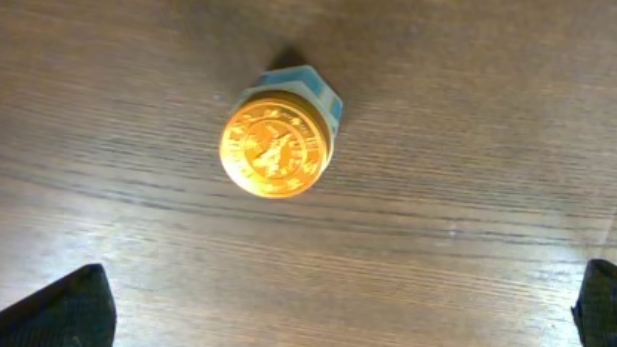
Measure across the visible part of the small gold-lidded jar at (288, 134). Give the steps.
Actual size ~ 3.8 cm
Endpoints: (238, 106), (331, 158)
Apparent size = sqrt((331 - 238)**2 + (158 - 106)**2) = 107 px
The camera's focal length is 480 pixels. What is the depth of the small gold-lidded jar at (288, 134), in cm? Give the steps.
Depth = focal length * actual size / apparent size = 480 * 3.8 / 107 = 17.0 cm
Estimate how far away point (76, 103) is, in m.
0.228
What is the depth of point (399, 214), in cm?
23.5
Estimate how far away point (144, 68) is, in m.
0.220
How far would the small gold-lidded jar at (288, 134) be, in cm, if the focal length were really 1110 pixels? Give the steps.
Depth = focal length * actual size / apparent size = 1110 * 3.8 / 107 = 39.4 cm
